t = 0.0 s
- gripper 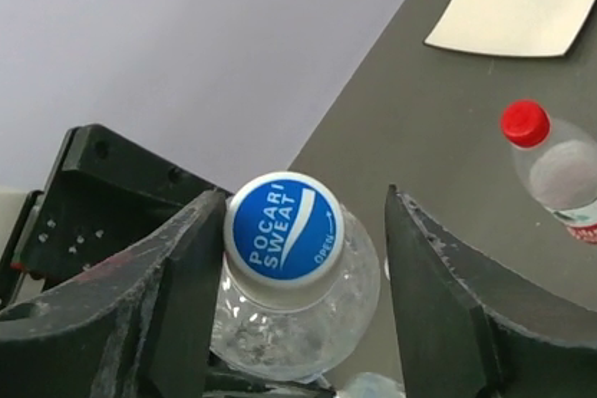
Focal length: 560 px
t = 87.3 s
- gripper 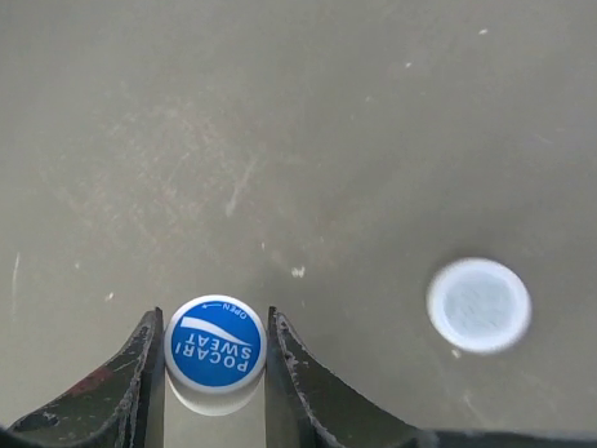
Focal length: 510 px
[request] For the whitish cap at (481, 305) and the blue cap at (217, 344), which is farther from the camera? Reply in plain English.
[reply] Measured from the camera, the farther of the whitish cap at (481, 305) and the blue cap at (217, 344) is the whitish cap.
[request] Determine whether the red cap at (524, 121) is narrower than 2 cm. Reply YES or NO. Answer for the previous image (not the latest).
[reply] NO
